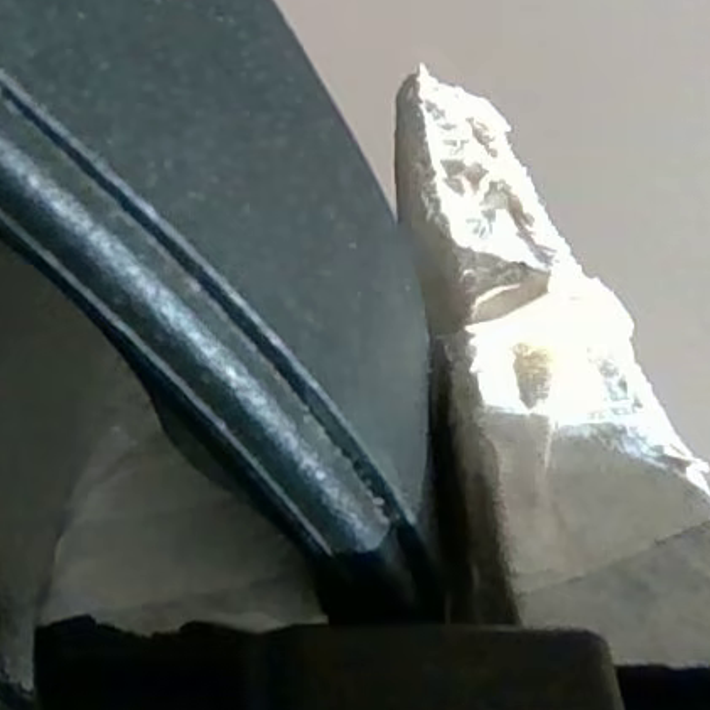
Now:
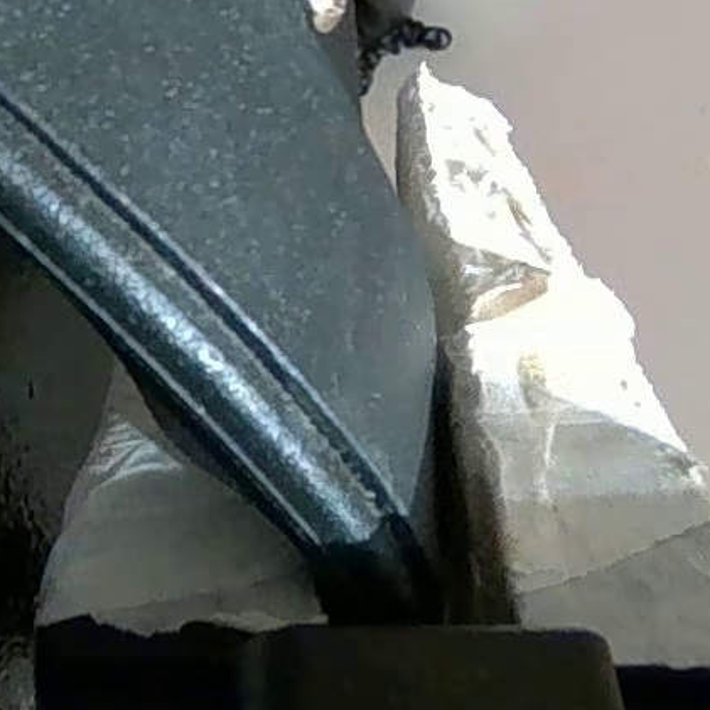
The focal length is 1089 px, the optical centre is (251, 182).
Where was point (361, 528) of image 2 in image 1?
moved
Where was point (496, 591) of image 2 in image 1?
on the gripper
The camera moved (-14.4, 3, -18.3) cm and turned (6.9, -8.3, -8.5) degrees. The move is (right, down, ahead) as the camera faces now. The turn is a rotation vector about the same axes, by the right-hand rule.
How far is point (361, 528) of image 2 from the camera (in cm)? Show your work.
In image 1: it moved, so can't triangulate
Depth ≈ 8.0 cm
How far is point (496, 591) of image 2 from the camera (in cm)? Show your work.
In image 1: it moves with the camera, so can't triangulate
Depth ≈ 7.5 cm
